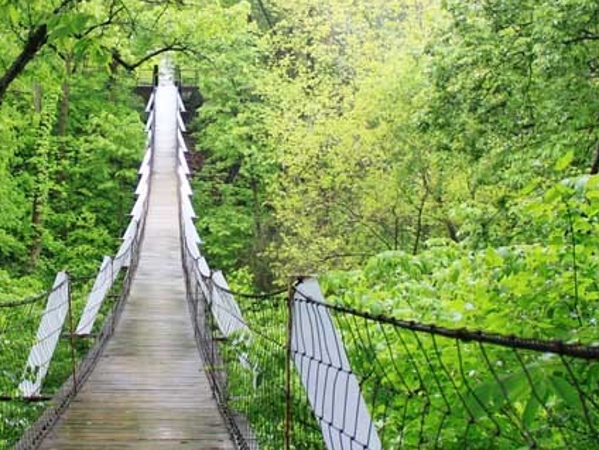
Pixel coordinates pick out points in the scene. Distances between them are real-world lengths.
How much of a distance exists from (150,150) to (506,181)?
51.8 ft

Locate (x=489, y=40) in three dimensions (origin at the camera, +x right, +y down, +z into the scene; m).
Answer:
(2.30, -2.29, 10.35)

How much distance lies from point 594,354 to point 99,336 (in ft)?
24.5

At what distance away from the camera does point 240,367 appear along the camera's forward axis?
7.42 m

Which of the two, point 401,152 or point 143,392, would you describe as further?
point 401,152

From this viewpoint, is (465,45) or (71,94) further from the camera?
(71,94)

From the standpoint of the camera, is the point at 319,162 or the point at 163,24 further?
the point at 319,162

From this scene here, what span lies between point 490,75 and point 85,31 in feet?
23.5

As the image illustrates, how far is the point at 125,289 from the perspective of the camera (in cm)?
1128

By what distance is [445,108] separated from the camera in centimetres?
1099

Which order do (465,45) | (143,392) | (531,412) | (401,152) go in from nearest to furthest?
(531,412), (143,392), (465,45), (401,152)

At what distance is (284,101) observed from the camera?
19.4 metres

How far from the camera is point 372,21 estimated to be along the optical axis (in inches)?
905

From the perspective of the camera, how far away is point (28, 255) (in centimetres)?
1626

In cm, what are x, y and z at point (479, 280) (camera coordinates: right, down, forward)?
(93, 29, 455)

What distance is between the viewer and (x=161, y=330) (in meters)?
8.97

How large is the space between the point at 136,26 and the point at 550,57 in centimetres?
497

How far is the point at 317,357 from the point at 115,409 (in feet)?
9.83

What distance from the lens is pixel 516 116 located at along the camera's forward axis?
33.4 feet

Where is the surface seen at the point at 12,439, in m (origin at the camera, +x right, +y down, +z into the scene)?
(-1.90, 1.42, 5.20)

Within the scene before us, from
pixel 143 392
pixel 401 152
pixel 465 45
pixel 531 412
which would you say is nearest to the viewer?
pixel 531 412

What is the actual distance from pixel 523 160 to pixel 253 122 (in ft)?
41.8

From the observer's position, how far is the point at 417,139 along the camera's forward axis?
1516 centimetres
